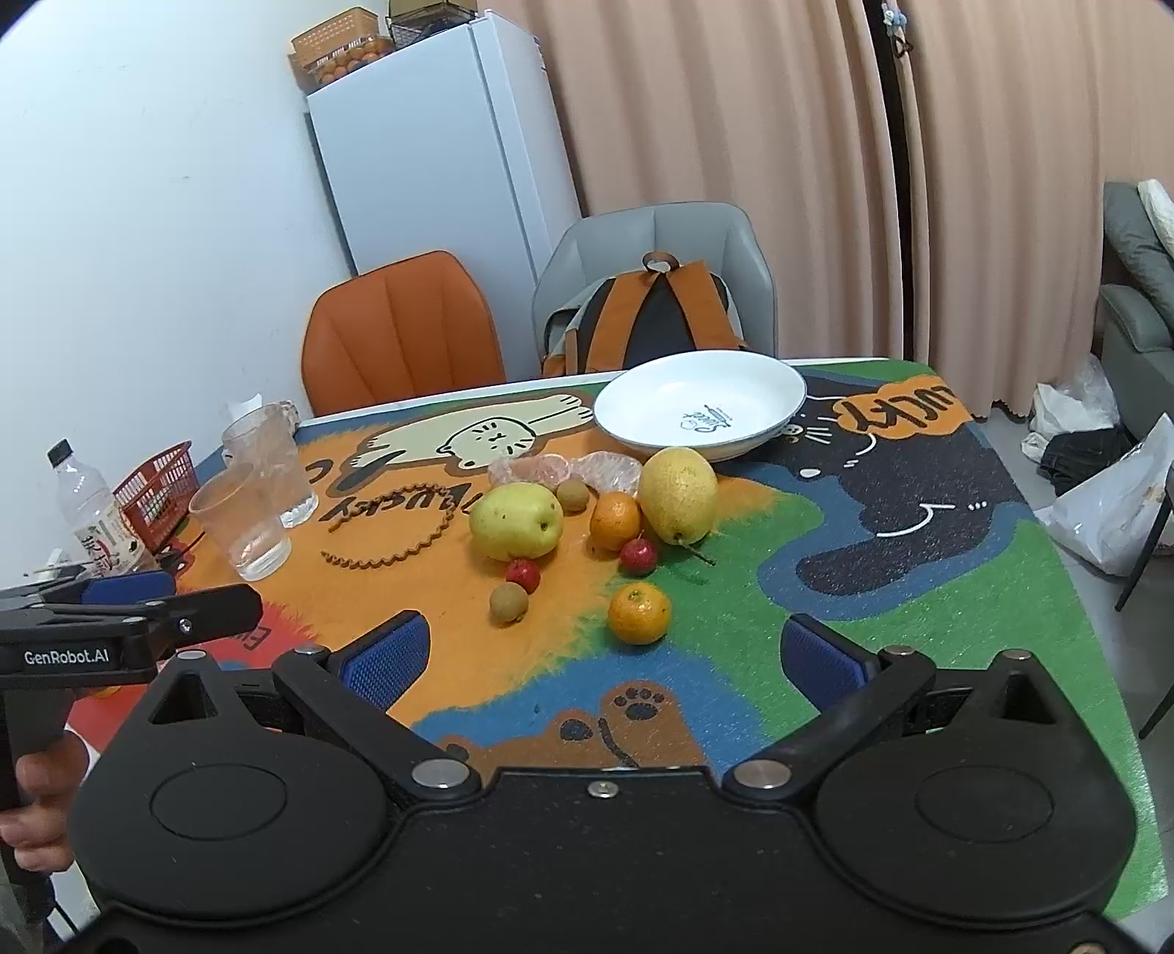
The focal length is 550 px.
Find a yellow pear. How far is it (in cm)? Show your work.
Position in the image: (679, 485)
Edges: (637, 496), (716, 496)
Size in pixels = 716 - 637 = 79 px
Physical size ≈ 5.6 cm
Depth = focal length × physical size / size in pixels = 550 × 5.6 / 79 = 39.0 cm
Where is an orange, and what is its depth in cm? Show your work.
Position in the image: (642, 610)
Edges: (607, 613), (671, 613)
Size in pixels = 671 - 607 = 64 px
Physical size ≈ 3.8 cm
Depth = focal length × physical size / size in pixels = 550 × 3.8 / 64 = 32.7 cm
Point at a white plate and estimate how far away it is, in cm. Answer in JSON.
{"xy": [719, 405], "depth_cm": 55.2}
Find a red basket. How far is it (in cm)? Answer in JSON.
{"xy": [152, 498], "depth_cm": 60.0}
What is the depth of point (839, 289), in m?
1.539
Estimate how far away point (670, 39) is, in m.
1.176
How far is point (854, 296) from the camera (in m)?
1.511
